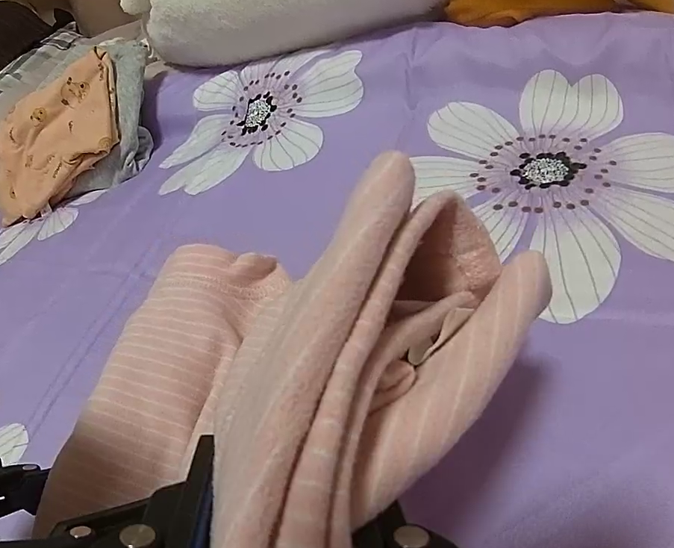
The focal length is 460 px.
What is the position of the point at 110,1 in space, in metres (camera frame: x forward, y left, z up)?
(1.229, 0.724, 0.973)

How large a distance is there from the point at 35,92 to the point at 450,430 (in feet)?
2.272

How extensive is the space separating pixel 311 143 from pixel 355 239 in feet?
1.064

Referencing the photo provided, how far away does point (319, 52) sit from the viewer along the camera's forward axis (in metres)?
0.442

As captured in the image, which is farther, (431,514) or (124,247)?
(124,247)

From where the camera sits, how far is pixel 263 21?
16.60 inches

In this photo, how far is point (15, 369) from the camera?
28.4 cm

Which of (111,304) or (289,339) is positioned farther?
(111,304)

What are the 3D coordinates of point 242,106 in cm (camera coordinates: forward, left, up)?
(47.8, 10.0, 18.9)

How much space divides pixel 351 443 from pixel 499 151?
0.932ft

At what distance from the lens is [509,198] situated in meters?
0.270

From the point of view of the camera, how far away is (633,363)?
0.544 ft

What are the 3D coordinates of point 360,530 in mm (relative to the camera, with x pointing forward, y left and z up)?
(79, -6, -49)

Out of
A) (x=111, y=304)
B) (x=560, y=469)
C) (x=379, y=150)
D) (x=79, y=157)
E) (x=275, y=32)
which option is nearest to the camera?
(x=560, y=469)

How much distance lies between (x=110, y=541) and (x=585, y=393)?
0.175m

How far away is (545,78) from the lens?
335mm

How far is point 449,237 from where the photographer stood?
11.9 cm

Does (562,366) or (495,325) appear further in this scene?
(562,366)

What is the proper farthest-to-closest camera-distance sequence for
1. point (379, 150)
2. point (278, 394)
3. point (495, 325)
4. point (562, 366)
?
point (379, 150) > point (562, 366) > point (495, 325) > point (278, 394)

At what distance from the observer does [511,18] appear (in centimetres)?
35.5

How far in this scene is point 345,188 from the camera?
1.077ft

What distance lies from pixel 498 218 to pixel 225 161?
0.274m

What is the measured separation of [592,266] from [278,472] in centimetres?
20.3
